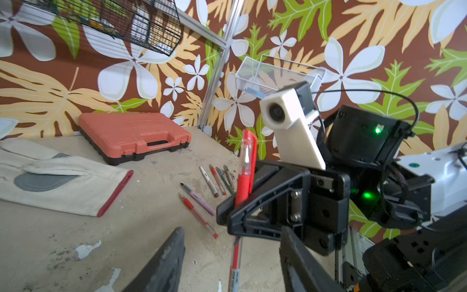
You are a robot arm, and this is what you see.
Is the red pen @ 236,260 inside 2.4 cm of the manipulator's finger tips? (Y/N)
N.
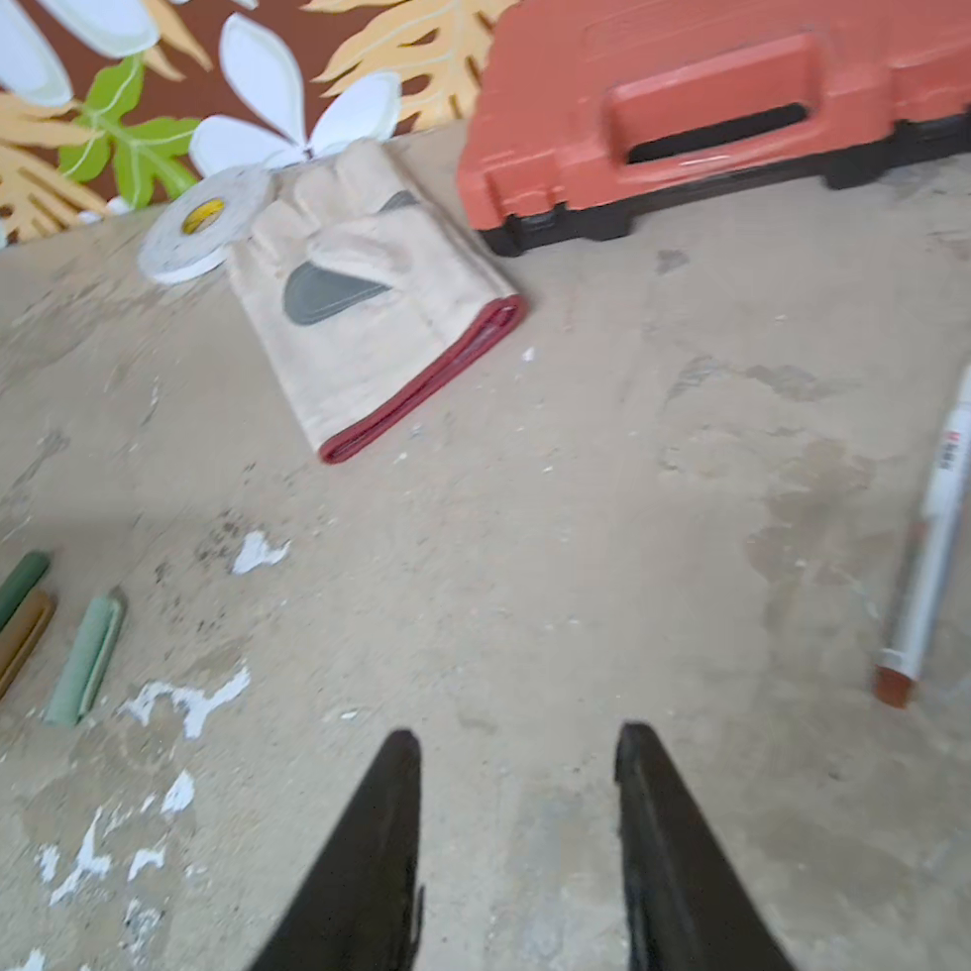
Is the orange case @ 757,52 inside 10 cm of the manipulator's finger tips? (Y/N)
N.
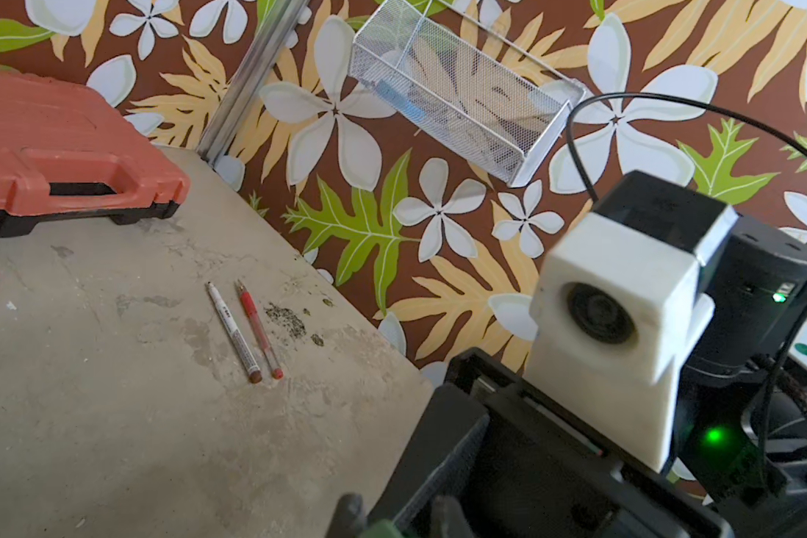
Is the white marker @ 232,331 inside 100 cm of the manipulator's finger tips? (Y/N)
Y.
